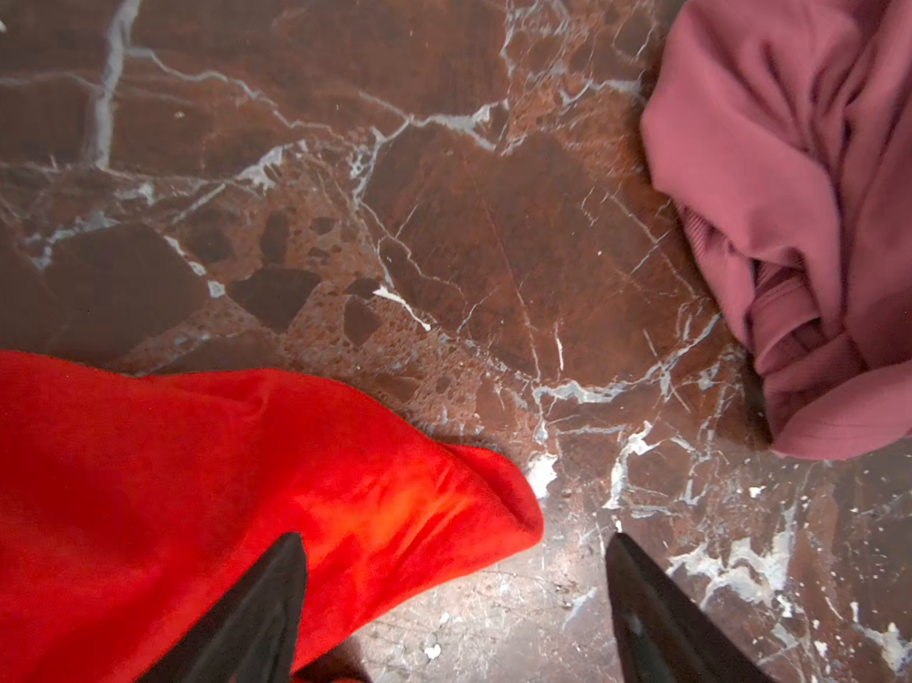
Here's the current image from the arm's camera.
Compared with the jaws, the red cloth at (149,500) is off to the left.
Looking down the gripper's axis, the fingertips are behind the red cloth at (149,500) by 2.5 centimetres.
